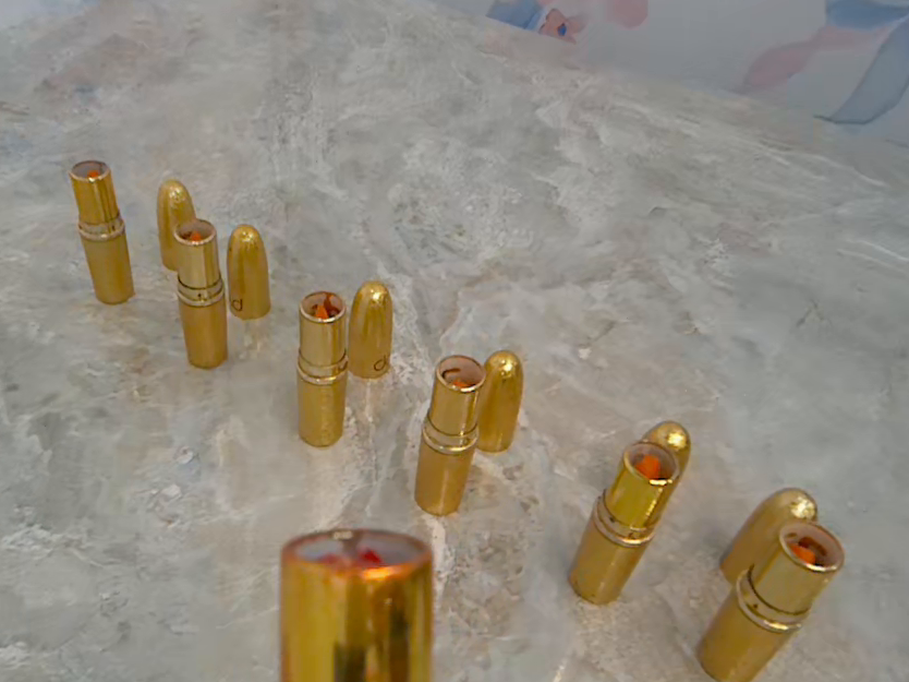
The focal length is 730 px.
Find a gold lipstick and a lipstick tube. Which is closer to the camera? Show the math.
Gold lipstick: at (105, 244), depth ≈ 33.0 cm
Lipstick tube: at (200, 285), depth ≈ 29.5 cm
Comparison: 29.5 < 33.0
Closer to the camera: lipstick tube
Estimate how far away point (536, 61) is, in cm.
55.9
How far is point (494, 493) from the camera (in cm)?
28.3
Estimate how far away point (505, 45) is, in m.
0.578
